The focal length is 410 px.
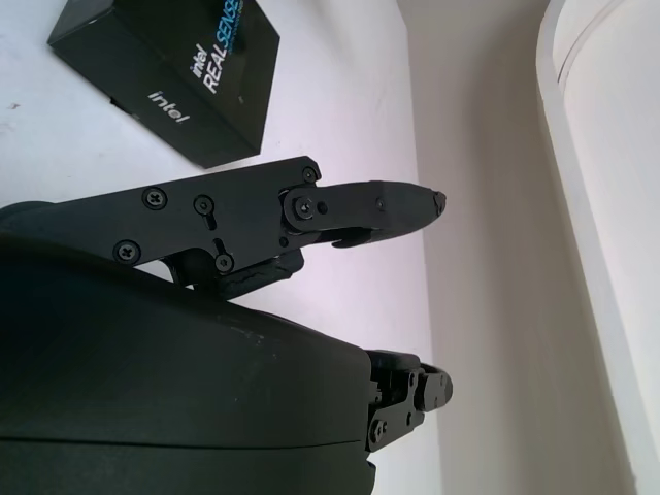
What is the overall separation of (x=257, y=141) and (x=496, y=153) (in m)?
0.514

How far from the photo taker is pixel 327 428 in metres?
0.083

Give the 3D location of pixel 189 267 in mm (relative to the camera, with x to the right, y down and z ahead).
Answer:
(-31, 4, 84)

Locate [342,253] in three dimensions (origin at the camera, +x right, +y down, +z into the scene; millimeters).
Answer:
(4, 5, 374)

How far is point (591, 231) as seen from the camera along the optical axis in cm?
49.1

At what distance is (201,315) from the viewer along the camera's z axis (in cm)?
6.4

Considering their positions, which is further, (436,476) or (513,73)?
(513,73)

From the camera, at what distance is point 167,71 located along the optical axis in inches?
6.80

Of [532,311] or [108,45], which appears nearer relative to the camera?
[108,45]

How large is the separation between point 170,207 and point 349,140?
0.389 meters

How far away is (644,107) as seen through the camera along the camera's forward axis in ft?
1.922

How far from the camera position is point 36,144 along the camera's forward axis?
0.153 metres

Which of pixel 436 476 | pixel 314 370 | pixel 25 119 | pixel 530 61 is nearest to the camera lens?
pixel 314 370

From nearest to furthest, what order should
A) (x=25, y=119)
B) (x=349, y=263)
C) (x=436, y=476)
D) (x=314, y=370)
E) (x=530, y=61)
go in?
(x=314, y=370) → (x=25, y=119) → (x=349, y=263) → (x=436, y=476) → (x=530, y=61)

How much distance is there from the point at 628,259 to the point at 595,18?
0.399 meters

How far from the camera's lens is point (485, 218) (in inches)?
24.02

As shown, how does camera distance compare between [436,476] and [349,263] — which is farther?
[436,476]

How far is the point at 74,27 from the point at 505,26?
2.435ft

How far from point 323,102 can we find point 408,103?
1.167ft

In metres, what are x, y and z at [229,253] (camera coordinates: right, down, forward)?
(-0.022, 0.001, 0.081)

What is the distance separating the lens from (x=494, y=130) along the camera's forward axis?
0.650m

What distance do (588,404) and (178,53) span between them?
0.554m

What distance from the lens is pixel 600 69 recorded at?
62.9cm
